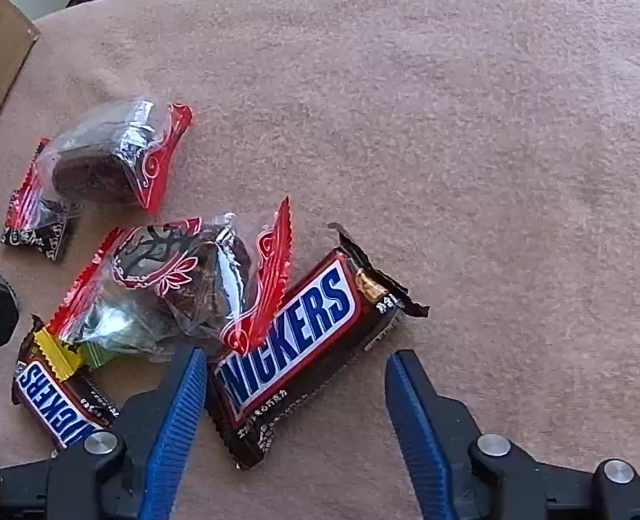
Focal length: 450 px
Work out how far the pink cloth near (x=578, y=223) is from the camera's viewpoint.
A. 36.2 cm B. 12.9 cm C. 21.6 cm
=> B.
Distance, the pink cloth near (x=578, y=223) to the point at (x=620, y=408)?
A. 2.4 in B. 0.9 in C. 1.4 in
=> A.
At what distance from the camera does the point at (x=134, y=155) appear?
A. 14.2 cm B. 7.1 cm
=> A.
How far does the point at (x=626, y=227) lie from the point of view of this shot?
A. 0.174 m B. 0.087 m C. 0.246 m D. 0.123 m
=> D.
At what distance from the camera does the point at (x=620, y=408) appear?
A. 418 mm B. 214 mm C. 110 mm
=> C.
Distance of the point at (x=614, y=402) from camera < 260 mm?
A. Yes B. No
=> A.
